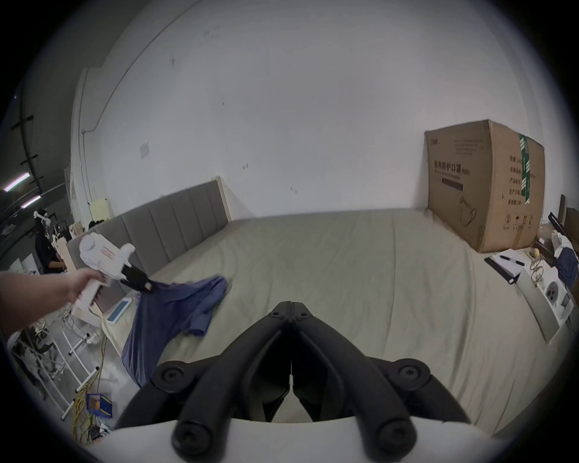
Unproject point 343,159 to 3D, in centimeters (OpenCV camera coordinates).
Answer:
(33.6, -45.6, 97.9)

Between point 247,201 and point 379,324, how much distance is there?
3.984 ft

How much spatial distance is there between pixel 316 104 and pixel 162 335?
1.31 metres

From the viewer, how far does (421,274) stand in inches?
16.12

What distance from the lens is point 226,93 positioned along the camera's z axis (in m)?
0.97

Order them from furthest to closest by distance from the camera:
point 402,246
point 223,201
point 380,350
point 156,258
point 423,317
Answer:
1. point 223,201
2. point 156,258
3. point 402,246
4. point 423,317
5. point 380,350

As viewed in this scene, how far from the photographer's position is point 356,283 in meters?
0.46

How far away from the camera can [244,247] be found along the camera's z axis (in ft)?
2.69

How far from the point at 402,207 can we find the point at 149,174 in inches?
101.25

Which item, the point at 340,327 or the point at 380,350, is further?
the point at 340,327

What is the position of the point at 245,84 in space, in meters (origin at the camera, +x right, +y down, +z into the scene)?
(-0.317, -1.062, 0.913)

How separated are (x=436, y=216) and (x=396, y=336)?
83.8 centimetres

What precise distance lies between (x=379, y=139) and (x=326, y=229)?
0.66 meters

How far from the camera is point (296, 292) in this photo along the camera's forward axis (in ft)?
1.54

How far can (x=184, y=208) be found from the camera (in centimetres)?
94.4

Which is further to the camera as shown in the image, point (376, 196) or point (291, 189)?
point (291, 189)

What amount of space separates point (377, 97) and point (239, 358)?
4.053 ft

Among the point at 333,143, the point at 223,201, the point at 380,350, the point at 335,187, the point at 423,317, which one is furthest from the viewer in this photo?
the point at 223,201

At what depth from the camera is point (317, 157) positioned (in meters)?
1.02

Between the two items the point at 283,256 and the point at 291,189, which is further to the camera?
the point at 291,189

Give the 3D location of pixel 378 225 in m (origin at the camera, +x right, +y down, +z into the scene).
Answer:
(0.439, -0.030, 0.774)

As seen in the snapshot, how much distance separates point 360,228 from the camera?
2.603 ft

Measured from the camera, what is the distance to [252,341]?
67 millimetres
